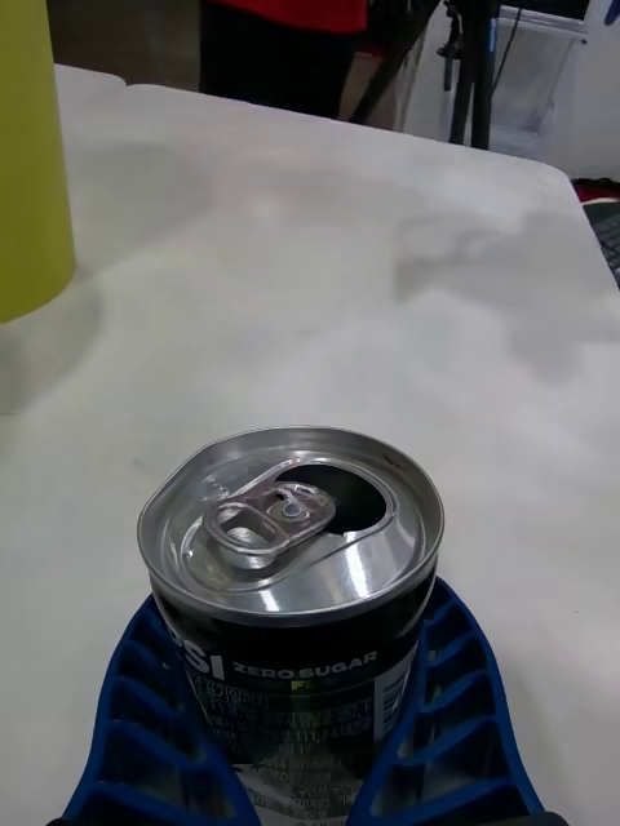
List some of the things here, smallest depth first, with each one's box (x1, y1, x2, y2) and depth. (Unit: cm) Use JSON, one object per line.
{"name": "yellow-green cylinder", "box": [0, 0, 75, 321], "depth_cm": 31.7}
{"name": "black tripod", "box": [350, 0, 500, 150], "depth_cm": 100.4}

